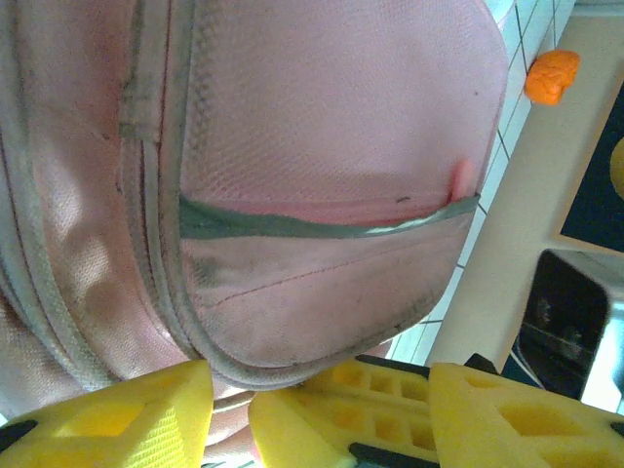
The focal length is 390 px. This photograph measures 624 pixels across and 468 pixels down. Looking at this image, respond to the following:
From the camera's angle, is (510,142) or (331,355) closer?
(331,355)

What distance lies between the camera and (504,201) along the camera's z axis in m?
0.70

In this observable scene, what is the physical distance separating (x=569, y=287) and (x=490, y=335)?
2.075ft

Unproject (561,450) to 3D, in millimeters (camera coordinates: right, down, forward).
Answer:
(39, 33, 59)

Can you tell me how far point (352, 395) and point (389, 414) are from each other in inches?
0.53

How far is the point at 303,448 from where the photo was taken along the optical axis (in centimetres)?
11.5

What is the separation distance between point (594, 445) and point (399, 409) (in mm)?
73

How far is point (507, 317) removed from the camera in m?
0.68

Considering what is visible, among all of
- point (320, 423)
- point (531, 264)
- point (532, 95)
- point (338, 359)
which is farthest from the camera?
point (531, 264)

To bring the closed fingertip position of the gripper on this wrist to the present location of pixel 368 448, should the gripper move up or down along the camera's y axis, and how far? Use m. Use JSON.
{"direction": "down", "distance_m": 0.026}

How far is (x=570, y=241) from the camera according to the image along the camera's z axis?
0.65 m

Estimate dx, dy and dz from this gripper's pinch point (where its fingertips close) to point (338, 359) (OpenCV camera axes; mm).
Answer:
(9, 10, 43)

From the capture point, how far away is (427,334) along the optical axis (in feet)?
2.08

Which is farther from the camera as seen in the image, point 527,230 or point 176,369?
point 527,230

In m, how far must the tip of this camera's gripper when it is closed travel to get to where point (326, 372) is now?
0.05

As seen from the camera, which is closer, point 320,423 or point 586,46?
point 320,423

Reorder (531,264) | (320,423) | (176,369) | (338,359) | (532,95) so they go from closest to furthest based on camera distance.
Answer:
(176,369) → (320,423) → (338,359) → (532,95) → (531,264)

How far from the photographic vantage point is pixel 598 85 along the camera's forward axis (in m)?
0.66

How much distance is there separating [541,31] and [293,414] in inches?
25.60

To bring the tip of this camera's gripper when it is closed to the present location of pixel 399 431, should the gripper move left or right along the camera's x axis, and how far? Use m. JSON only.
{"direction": "right", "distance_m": 0.026}

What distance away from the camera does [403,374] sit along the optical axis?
144mm

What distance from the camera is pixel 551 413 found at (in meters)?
0.07

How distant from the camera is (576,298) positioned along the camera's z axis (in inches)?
4.69

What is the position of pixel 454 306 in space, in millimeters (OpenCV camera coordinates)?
(271, 132, 719)

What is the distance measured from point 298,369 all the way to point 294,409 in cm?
1.2

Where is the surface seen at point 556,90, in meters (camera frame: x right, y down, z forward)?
(0.356, -0.211, 0.552)
